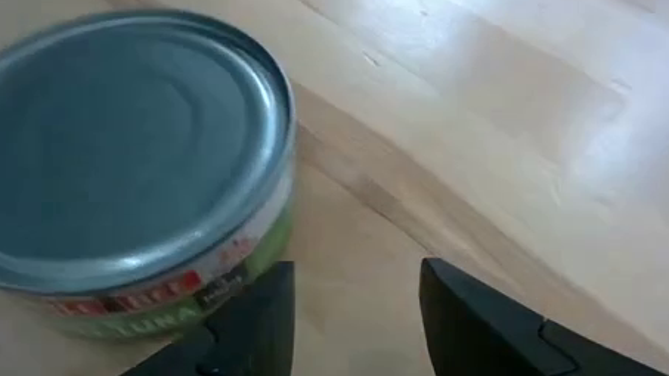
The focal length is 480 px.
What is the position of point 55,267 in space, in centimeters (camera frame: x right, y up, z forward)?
(-5.2, -1.5, 8.7)

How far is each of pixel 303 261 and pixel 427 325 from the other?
4.0 centimetres

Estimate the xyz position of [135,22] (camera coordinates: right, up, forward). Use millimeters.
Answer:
(-54, 45, 129)

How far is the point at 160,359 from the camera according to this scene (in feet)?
0.20

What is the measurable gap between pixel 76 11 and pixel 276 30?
8.1 cm

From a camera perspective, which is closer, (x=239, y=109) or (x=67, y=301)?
(x=67, y=301)

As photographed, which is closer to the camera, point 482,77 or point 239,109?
point 239,109

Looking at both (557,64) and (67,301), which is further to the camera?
(557,64)

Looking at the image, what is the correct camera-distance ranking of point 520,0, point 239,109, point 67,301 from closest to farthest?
point 67,301
point 239,109
point 520,0

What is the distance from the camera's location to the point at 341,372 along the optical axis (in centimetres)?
11.1

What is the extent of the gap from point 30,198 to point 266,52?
64 mm

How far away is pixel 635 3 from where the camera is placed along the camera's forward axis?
197mm

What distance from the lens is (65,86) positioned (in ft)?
0.38

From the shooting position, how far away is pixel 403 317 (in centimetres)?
11.9

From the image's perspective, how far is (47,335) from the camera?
114 millimetres

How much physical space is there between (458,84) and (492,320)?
0.365 feet

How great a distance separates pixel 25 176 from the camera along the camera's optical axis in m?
0.10

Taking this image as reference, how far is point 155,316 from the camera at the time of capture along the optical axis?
0.330 feet

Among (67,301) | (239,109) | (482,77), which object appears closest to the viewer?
(67,301)

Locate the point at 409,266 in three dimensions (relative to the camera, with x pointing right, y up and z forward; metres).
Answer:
(0.020, -0.021, 0.128)

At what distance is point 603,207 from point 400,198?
59 mm

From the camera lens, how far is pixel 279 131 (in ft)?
0.36

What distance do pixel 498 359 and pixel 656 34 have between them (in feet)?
0.57
